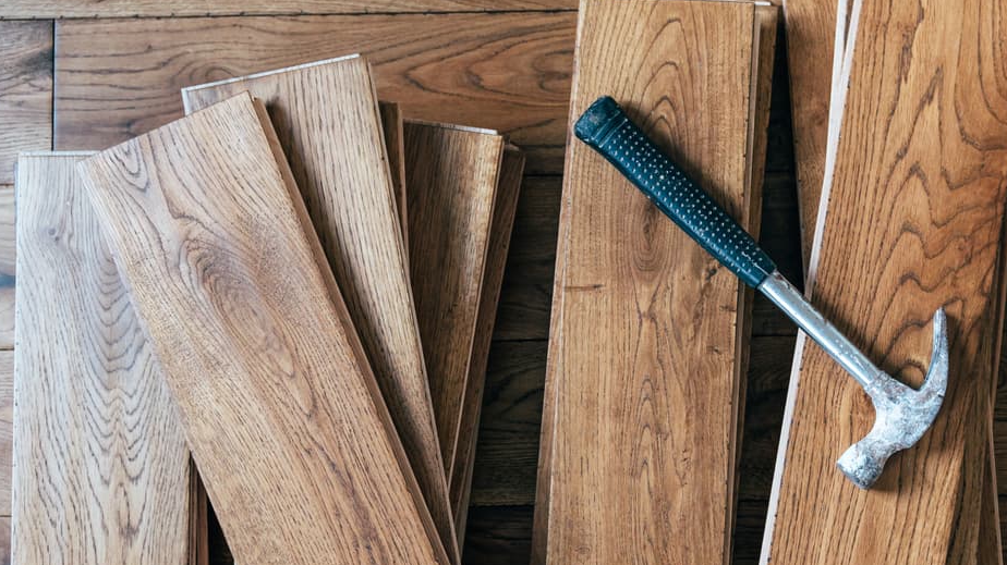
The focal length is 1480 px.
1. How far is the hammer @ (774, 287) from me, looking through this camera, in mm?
1005 millimetres.
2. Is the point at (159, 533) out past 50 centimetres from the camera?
Yes.
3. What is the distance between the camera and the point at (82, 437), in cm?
108.1 centimetres.
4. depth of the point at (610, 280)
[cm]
105.6 centimetres.
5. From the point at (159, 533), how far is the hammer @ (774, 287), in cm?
48.2 centimetres.
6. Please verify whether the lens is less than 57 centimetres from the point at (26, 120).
No.
